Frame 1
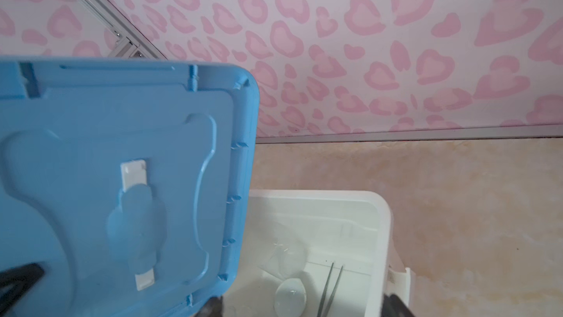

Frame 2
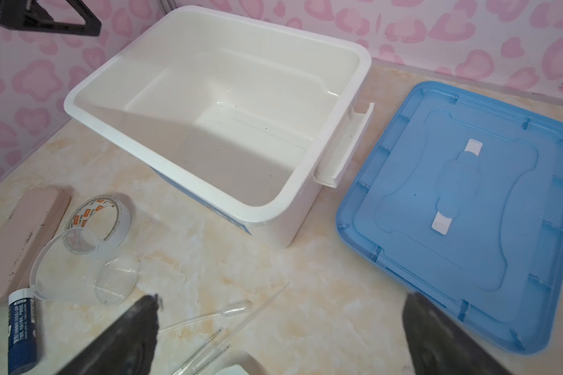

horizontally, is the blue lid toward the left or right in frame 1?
left
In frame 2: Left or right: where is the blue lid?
right
